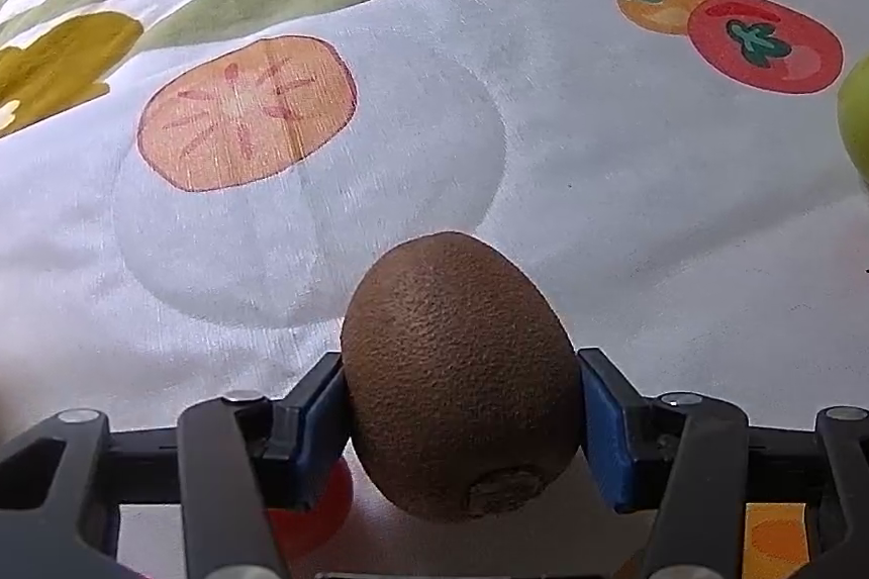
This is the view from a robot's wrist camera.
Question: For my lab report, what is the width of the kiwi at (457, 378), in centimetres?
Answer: 4.3 cm

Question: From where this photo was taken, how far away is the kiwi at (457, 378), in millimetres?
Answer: 128 mm

